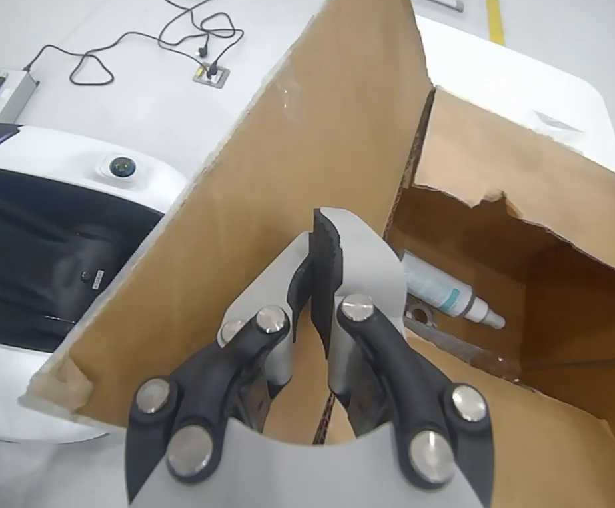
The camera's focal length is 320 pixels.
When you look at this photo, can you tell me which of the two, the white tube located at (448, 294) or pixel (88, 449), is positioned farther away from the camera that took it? pixel (88, 449)
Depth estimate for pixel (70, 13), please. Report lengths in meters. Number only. 1.318
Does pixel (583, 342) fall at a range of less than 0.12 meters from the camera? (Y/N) N
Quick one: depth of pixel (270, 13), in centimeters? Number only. 147.4
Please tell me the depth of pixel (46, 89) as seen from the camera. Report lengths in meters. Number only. 1.156
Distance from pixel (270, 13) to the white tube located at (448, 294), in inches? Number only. 66.9
